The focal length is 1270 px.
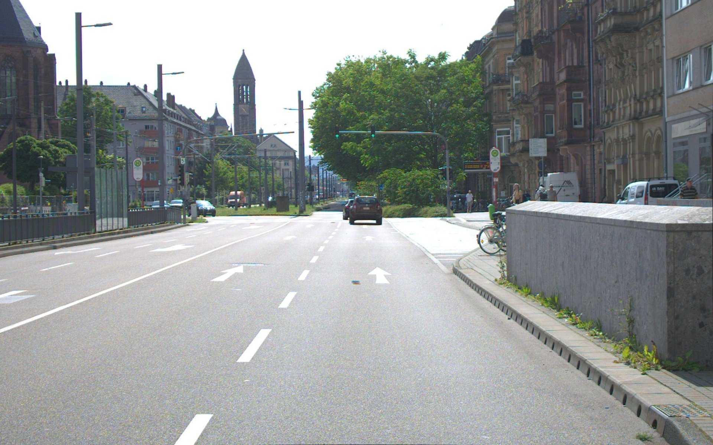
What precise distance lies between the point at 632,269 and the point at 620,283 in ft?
2.03

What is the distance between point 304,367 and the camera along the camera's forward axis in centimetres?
1156

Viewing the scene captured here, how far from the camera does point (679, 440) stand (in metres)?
8.01

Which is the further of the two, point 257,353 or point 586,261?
point 586,261

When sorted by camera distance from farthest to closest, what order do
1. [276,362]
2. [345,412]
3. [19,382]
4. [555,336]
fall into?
[555,336], [276,362], [19,382], [345,412]

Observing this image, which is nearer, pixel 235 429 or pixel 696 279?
pixel 235 429

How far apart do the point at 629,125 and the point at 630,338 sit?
53.7 metres

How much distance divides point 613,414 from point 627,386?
0.69 metres

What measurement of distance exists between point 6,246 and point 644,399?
3087cm

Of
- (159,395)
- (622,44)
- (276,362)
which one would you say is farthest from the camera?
(622,44)

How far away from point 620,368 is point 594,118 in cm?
6450

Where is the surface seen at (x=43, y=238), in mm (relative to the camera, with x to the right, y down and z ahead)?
(-10264, 673, 42057)

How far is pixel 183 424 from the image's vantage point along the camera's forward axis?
879 cm

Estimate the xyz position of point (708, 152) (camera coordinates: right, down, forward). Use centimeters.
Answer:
(1426, -261, 5118)

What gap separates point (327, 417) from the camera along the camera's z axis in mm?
8950

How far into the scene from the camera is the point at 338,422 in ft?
28.6

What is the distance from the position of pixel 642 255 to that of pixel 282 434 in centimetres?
486

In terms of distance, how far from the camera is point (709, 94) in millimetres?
50866

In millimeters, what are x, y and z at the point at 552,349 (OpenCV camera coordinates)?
(2036, 1348, 13092)

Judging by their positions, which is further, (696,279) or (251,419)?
(696,279)

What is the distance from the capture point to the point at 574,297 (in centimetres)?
1573

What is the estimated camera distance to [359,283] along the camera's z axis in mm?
23043

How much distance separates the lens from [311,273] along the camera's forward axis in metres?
25.7
